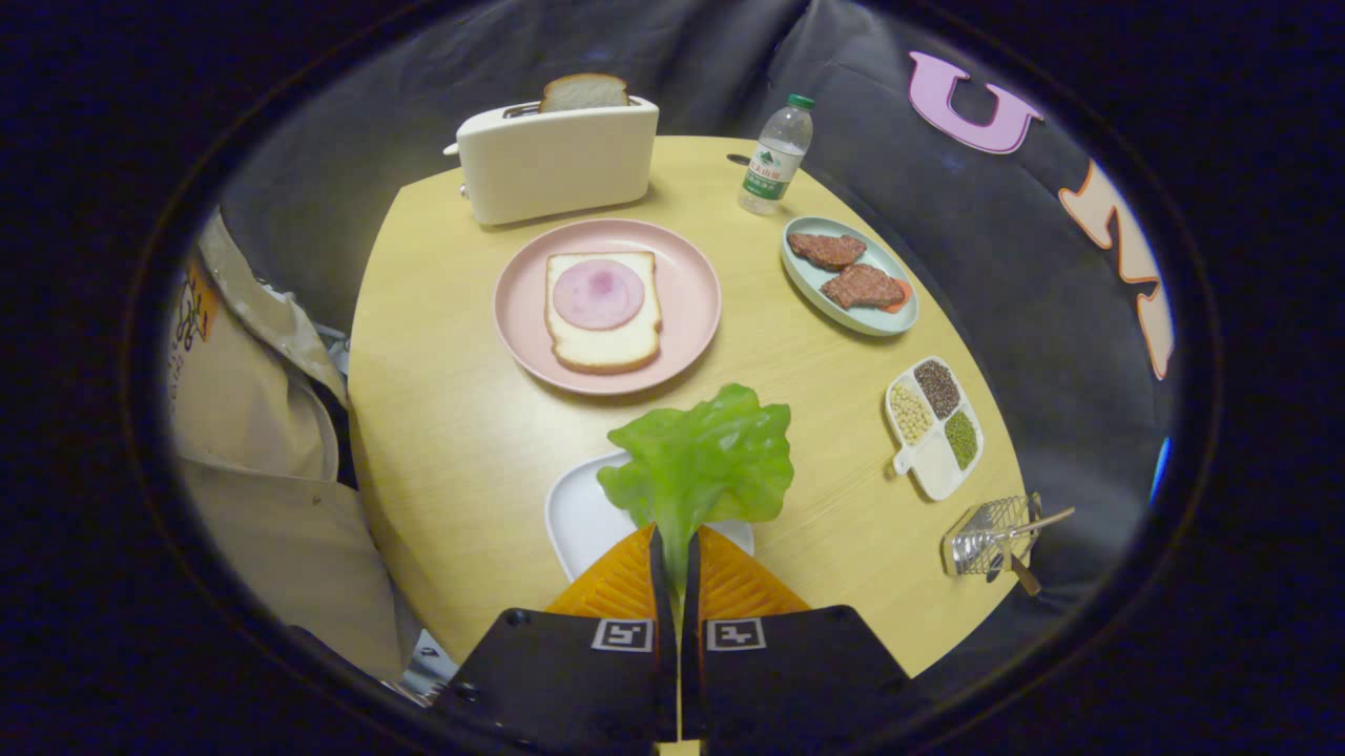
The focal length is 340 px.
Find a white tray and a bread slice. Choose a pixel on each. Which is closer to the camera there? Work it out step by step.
White tray: at (576, 515), depth ≈ 22.5 cm
Bread slice: at (602, 352), depth ≈ 26.2 cm
Comparison: 22.5 < 26.2
Closer to the camera: white tray
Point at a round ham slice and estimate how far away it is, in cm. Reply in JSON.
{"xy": [599, 294], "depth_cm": 27.9}
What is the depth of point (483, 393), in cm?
25.3
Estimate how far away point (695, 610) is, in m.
0.077
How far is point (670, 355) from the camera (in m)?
0.281
